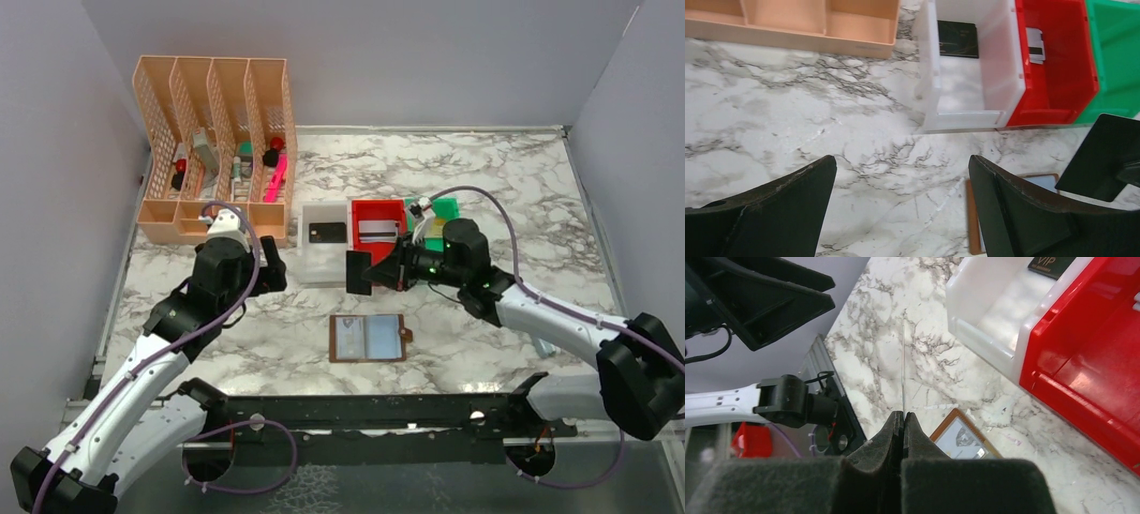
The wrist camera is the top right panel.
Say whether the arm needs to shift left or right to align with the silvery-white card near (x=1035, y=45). right
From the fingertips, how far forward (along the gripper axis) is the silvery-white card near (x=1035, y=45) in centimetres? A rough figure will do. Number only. 28
